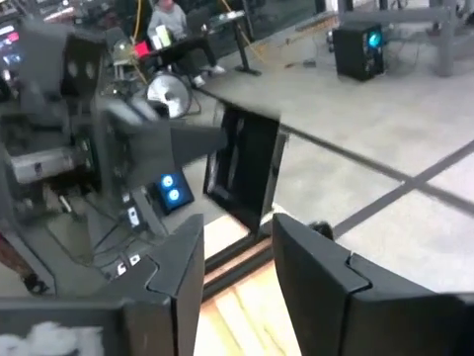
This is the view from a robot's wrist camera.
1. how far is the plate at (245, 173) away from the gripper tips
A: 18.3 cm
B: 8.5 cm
B
